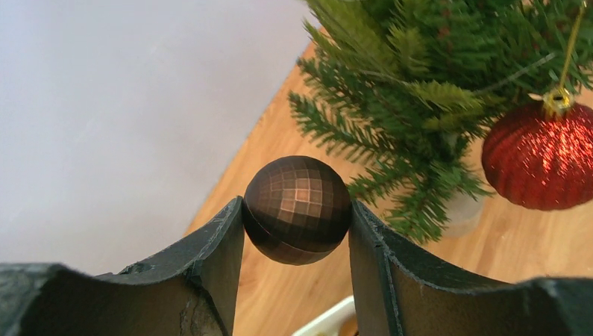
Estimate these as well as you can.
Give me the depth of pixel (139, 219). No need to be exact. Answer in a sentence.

Its depth is about 49 centimeters.

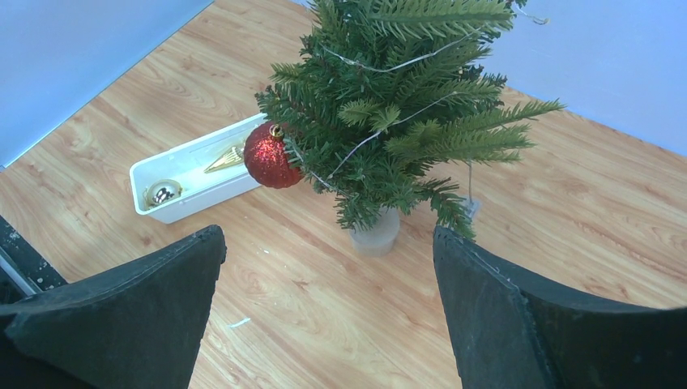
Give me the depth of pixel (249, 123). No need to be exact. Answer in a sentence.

Its depth is about 57 centimeters.

